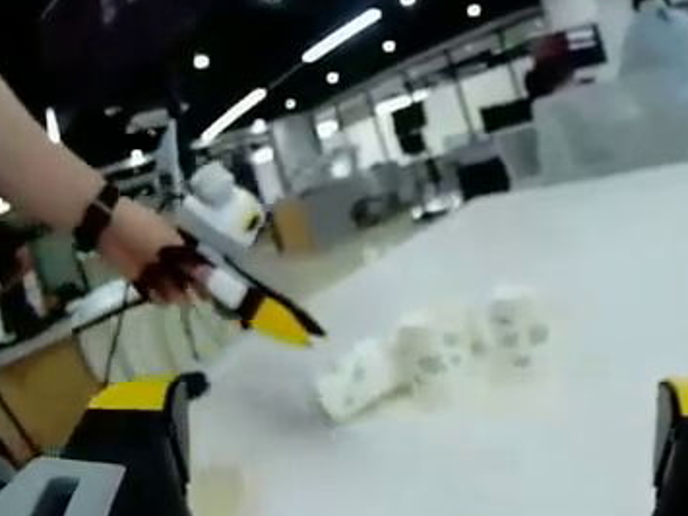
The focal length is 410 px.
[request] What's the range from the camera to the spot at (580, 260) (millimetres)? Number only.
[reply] 515
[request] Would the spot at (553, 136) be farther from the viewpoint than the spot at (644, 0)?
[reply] No.
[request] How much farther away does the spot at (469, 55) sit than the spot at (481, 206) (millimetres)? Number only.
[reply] 3688
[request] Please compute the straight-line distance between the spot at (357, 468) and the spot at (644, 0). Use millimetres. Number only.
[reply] 2592
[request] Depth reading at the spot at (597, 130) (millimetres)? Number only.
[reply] 909
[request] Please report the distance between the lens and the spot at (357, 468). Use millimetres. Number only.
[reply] 305
